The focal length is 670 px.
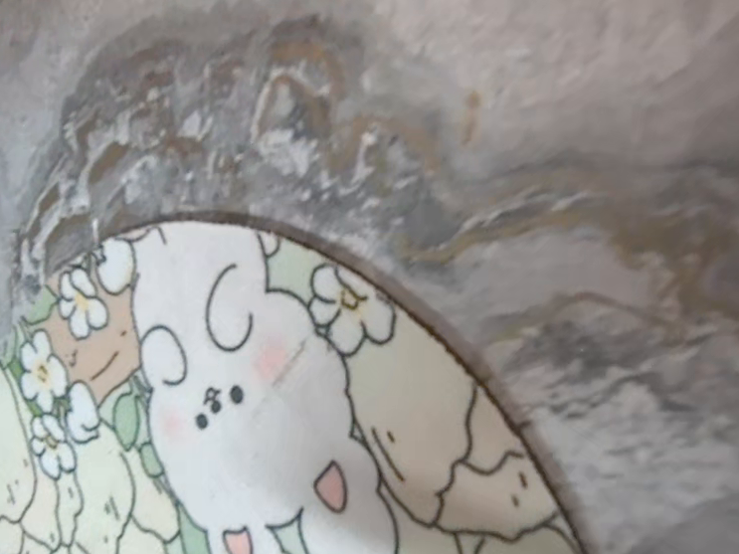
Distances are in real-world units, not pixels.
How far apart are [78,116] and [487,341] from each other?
0.105 meters

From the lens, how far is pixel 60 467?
0.542ft

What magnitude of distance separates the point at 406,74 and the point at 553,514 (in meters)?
0.068

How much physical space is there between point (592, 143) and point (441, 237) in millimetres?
26

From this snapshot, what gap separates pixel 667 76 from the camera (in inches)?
3.51

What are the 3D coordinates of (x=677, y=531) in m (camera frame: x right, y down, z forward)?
(0.043, 0.033, 0.089)

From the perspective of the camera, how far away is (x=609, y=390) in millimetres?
94

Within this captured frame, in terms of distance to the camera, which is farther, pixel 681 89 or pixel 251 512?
pixel 251 512

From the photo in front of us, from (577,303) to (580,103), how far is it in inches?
1.02

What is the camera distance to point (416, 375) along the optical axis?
0.110 m

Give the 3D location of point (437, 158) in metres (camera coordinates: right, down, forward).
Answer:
(0.011, -0.017, 0.107)

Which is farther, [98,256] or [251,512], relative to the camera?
[98,256]

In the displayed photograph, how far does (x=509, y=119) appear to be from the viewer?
100mm

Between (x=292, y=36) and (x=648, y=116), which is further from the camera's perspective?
(x=292, y=36)

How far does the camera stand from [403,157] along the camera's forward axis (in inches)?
4.33

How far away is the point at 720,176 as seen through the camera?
86mm

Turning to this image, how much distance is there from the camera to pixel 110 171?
148mm

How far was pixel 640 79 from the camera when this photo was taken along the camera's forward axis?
0.091 meters

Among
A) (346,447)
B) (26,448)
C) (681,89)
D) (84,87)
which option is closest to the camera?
(681,89)

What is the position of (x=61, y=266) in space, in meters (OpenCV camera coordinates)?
(-0.073, -0.002, 0.159)

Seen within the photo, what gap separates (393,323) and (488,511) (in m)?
0.033

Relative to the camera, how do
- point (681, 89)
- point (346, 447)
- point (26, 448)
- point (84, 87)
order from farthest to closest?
point (26, 448), point (84, 87), point (346, 447), point (681, 89)

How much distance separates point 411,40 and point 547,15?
2.2cm
